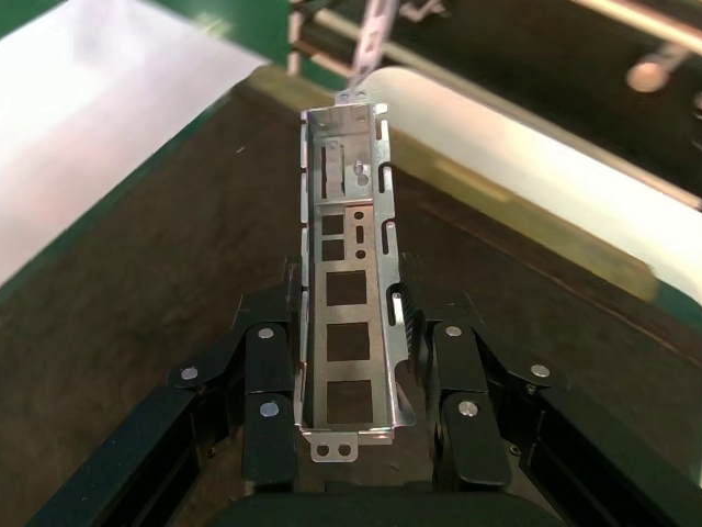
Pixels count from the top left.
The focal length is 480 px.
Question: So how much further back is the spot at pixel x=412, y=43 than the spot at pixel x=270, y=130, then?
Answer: approx. 75.6 cm

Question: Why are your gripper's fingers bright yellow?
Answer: They aren't yellow; the gripper's fingers are black.

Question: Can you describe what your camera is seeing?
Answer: A black gripper is holding a long silver metal bracket with rectangular cutouts above a dark brown surface, with blurry white and green areas in the background.

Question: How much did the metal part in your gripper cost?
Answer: I can't tell its cost from the photo.

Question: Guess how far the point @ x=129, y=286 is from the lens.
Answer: approx. 36.6 cm

